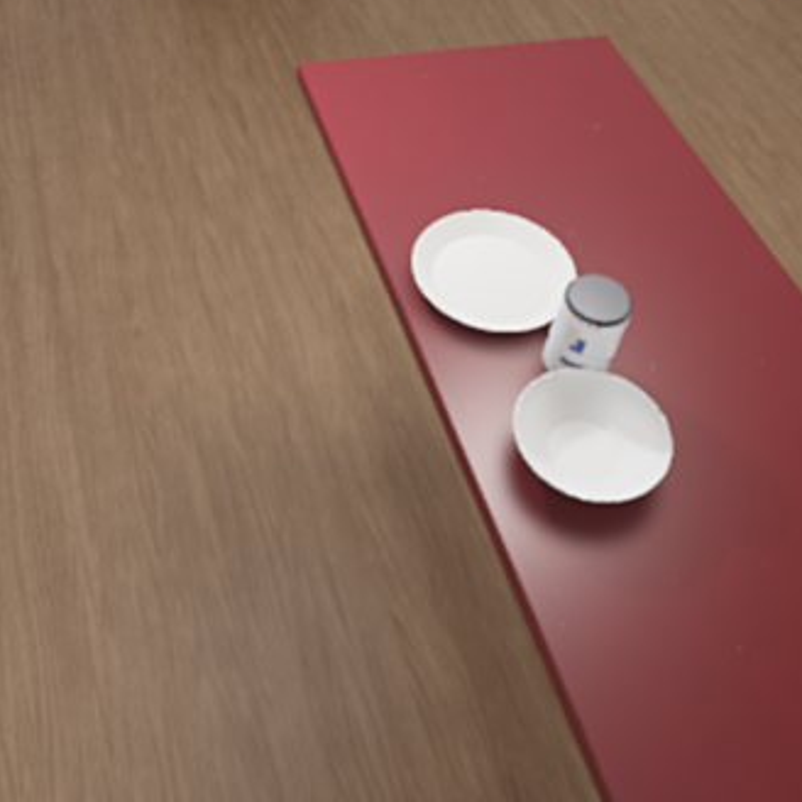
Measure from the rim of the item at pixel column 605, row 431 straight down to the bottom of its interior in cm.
3.7
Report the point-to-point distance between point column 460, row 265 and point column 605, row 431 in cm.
27.8
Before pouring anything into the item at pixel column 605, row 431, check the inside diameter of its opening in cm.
16.2
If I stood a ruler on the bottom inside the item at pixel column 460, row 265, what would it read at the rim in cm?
1.7
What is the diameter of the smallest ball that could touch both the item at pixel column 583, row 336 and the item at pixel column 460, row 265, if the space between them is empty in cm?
1.4
